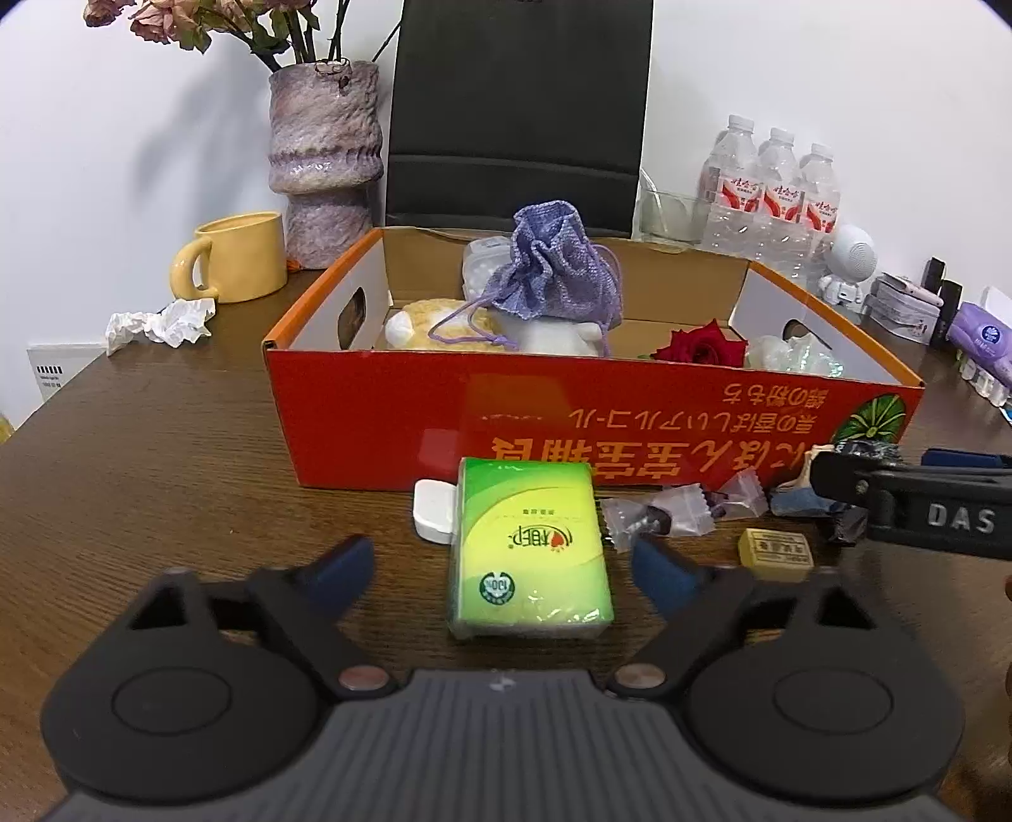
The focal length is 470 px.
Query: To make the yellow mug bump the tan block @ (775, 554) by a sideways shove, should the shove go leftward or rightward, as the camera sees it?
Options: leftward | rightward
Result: rightward
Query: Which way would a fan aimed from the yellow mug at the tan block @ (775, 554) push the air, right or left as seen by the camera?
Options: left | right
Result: right
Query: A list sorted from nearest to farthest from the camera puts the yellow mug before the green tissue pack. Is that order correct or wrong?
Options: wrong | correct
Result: wrong
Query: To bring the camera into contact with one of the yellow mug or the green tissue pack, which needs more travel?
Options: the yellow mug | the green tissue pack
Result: the yellow mug
